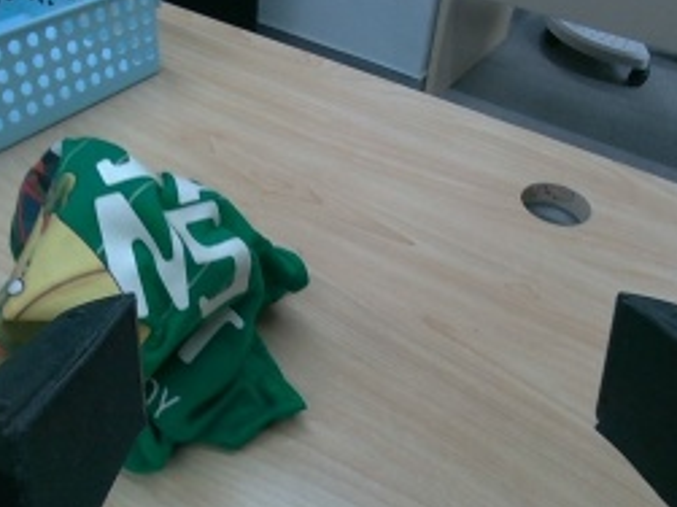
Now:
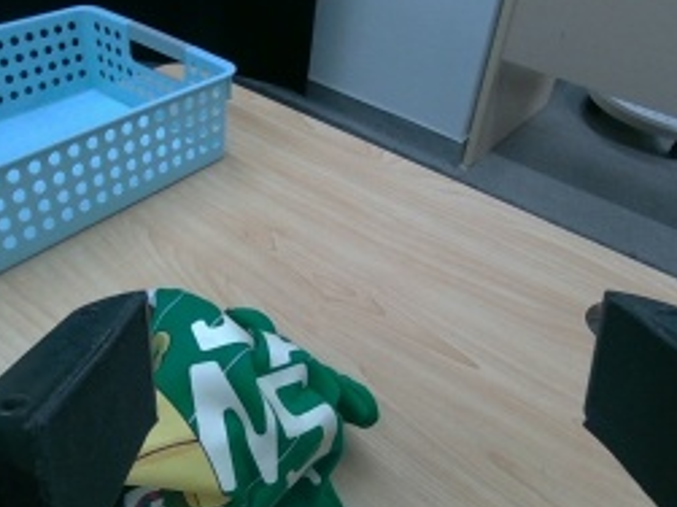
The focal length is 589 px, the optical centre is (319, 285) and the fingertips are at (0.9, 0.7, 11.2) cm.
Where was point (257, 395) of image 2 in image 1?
[163, 222]
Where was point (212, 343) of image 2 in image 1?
[117, 178]
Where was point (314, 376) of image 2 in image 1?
[226, 216]
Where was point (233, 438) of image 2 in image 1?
[142, 267]
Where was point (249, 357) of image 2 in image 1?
[154, 190]
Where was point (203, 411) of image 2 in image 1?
[111, 241]
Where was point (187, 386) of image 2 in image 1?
[93, 219]
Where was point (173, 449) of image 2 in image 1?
[83, 279]
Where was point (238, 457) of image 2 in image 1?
[149, 285]
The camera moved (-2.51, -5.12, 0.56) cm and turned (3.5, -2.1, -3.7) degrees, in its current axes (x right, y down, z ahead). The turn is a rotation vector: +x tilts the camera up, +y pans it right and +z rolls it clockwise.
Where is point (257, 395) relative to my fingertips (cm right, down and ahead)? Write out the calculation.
Match in image 1: (163, 222)
Lens distortion: small
Corrected for the turn = (163, 222) rotated by (-3.5, 2.1, 3.7) degrees = (190, 249)
Parallax in y = 249 − 395 = -146 px
Pixels from centre = 249 − 285 = -36 px
Depth = (focal length × move down − pixels from centre × move ahead) / parallax = (589 × (-5.12) − (-36) × 0.56) / (-146) = (-3015.68 − (-20.16)) / (-146) = -2995.52 / (-146) = 20.5 cm
Right of the camera = (x − centre x) × depth / focal length = (257 − 319) × 20.5 / 589 = -2.2 cm
Down from the camera = (y − centre y) × depth / focal length = (395 − 285) × 20.5 / 589 = 3.8 cm
Offset = (right, down, depth) − fingertips = (-2.2, 3.8, 20.5) − (0.9, 0.7, 11.2) = (-3.1, 3.1, 9.3) cm
Between the fingers? no
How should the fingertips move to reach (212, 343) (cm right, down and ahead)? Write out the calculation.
Match in image 1: (117, 178)
Lens distortion: small
Corrected for the turn = (117, 178) rotated by (-3.5, 2.1, 3.7) degrees = (149, 204)
Parallax in y = 204 − 343 = -139 px
Pixels from centre = 204 − 285 = -81 px
Depth = (focal length × move down − pixels from centre × move ahead) / parallax = (589 × (-5.12) − (-81) × 0.56) / (-139) = (-3015.68 − (-45.36)) / (-139) = -2970.32 / (-139) = 21.4 cm
Right of the camera = (x − centre x) × depth / focal length = (212 − 319) × 21.4 / 589 = -3.9 cm
Down from the camera = (y − centre y) × depth / focal length = (343 − 285) × 21.4 / 589 = 2.1 cm
Offset = (right, down, depth) − fingertips = (-3.9, 2.1, 21.4) − (0.9, 0.7, 11.2) = (-4.8, 1.4, 10.2) cm
Between the fingers? no
